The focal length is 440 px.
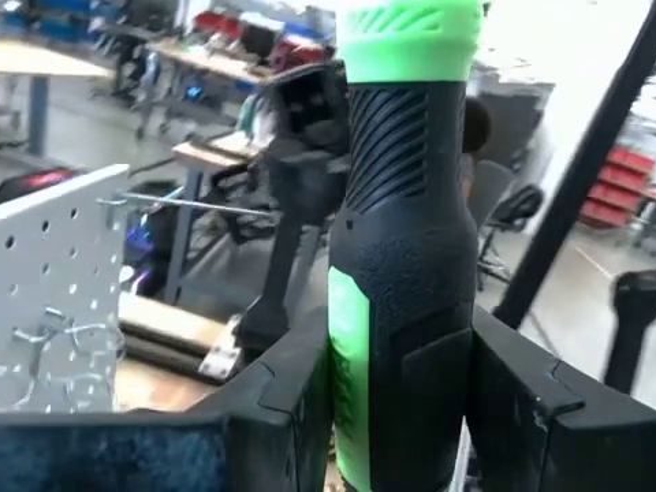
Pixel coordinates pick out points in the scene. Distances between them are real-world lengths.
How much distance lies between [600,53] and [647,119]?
1024 millimetres

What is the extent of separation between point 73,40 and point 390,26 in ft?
19.038

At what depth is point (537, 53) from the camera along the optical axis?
14.247ft

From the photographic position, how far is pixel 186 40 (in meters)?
4.972

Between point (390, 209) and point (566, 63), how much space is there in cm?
517.9

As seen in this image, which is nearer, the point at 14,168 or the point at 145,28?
the point at 14,168

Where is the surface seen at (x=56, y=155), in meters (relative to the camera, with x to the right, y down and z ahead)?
(-2.091, -0.702, 3.557)

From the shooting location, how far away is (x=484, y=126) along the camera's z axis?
2.258m

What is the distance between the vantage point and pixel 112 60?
4924 mm

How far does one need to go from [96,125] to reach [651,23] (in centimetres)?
492.4

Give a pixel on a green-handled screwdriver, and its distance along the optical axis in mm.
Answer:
[401,234], 76 mm

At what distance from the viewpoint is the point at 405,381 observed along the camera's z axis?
0.264ft

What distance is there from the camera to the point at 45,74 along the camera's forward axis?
2.840 meters

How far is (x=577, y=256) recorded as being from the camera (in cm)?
516.3

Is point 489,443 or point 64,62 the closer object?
point 489,443

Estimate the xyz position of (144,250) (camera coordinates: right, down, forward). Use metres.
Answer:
(-0.882, 0.024, 2.194)

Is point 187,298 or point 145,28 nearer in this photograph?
point 187,298

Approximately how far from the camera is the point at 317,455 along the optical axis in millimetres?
79
